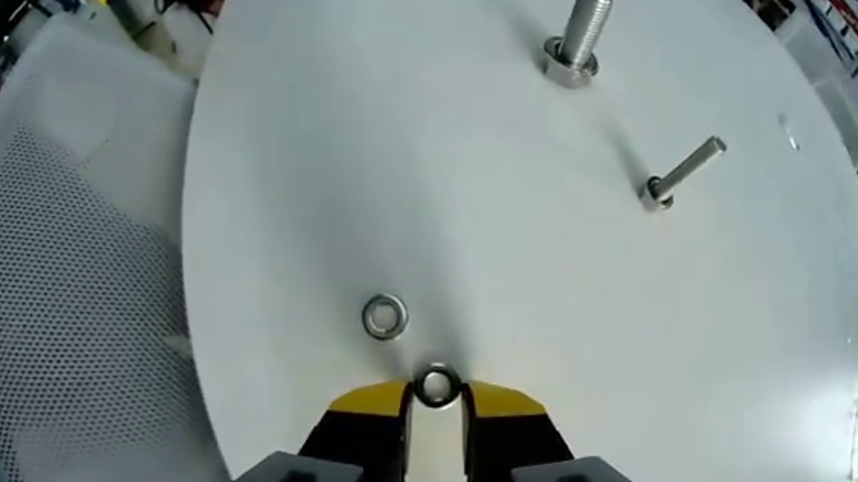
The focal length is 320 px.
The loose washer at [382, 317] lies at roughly 13.1 centimeters from the camera.
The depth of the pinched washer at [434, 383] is 12.1 centimeters.
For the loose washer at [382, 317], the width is 1.9 centimeters.
